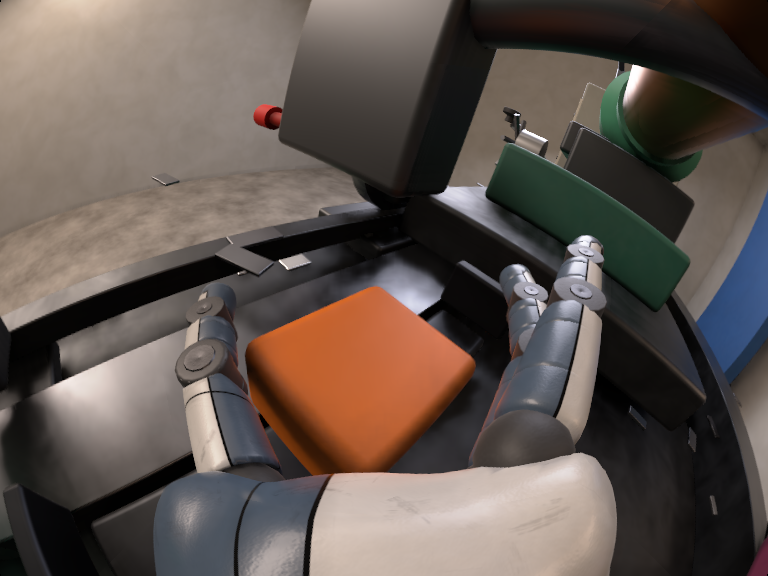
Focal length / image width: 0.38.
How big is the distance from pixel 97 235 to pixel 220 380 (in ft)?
8.71

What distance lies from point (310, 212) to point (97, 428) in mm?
2687

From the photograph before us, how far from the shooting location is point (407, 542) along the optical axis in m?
0.02

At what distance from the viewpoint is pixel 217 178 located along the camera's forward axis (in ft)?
9.14

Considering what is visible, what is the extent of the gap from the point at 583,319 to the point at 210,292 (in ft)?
0.47

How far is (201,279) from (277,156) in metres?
3.70

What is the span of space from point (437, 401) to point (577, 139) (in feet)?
2.02

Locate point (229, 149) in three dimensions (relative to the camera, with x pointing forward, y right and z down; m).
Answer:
(2.733, -1.780, -1.596)

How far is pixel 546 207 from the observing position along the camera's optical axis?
1.413 feet

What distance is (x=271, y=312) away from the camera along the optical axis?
0.24 metres

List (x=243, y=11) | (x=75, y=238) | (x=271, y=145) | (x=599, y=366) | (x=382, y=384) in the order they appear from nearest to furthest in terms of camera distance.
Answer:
(x=382, y=384), (x=599, y=366), (x=75, y=238), (x=243, y=11), (x=271, y=145)

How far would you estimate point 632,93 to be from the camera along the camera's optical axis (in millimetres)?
236

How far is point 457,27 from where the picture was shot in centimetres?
12.8

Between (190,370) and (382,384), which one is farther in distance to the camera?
(382,384)

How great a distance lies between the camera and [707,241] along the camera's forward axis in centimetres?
193.9

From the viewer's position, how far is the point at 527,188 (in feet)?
1.45

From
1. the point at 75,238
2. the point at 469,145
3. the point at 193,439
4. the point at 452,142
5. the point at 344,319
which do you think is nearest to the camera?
the point at 193,439

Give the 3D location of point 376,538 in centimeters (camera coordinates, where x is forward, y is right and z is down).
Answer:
(2.2, -0.1, 2.6)

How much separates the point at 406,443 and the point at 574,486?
3.37 inches

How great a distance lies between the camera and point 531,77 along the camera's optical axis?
111.68 inches

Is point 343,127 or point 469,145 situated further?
point 469,145

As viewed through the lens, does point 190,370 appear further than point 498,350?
No

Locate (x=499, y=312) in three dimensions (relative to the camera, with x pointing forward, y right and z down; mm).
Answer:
(275, 116, 25)
